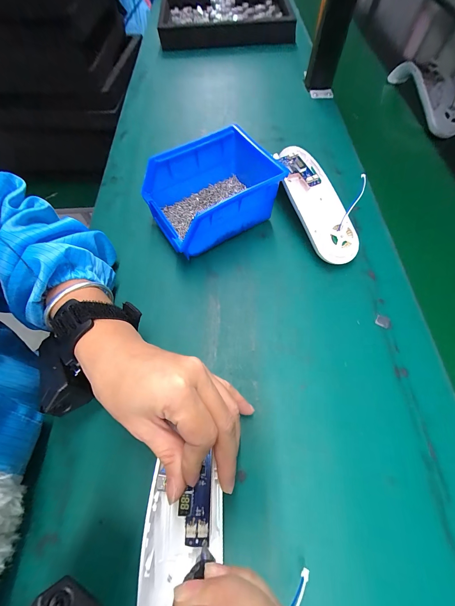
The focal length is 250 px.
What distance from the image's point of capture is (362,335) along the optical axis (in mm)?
262

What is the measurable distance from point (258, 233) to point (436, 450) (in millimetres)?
280

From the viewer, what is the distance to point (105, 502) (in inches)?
8.21

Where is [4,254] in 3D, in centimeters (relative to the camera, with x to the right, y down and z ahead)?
(-18.5, -4.0, 20.8)

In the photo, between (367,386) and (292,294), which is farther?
(292,294)

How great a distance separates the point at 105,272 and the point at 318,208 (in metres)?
0.26

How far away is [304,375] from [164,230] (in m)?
0.23

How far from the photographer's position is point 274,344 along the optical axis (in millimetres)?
261

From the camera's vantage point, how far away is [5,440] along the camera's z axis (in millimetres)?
178

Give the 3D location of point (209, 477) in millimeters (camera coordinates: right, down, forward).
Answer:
(-13, 122, 176)

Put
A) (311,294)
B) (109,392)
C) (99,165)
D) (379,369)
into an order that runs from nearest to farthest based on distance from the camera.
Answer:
(109,392) < (379,369) < (311,294) < (99,165)

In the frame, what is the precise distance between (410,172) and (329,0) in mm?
316

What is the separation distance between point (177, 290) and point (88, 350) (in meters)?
0.14

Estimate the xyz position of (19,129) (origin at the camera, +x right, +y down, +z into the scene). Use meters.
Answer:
(-0.472, -0.395, 0.569)

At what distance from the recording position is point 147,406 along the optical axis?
15.4cm

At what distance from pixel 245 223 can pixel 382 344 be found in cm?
20.2

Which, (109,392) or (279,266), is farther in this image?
(279,266)

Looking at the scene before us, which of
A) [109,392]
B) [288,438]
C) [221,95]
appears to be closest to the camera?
[109,392]

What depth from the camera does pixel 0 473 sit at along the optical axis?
175mm

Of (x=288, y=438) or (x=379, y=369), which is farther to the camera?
(x=379, y=369)

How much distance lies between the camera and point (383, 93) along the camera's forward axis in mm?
527

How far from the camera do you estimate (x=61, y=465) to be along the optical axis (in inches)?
8.74

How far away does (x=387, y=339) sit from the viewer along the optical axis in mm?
259
